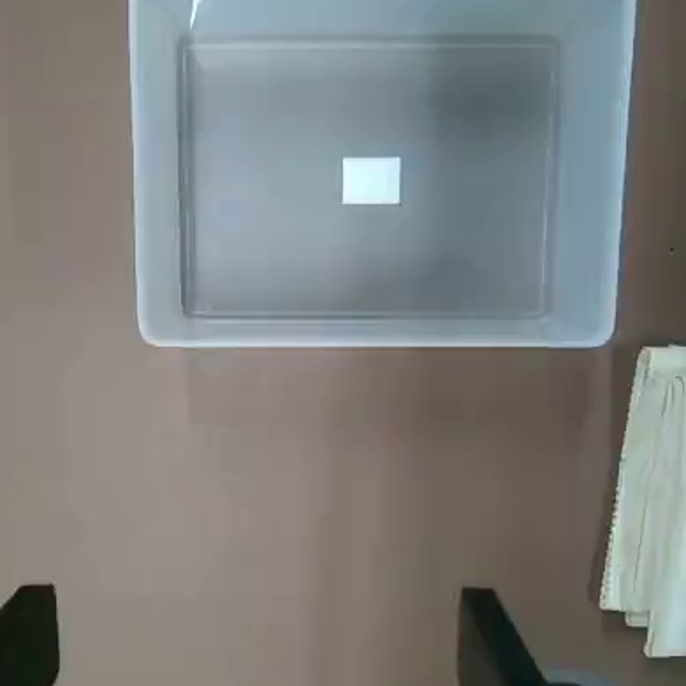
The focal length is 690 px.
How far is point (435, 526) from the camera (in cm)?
58.5
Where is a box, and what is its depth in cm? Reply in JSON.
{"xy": [373, 328], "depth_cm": 51.9}
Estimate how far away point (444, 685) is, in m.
0.605
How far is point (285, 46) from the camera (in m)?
0.531
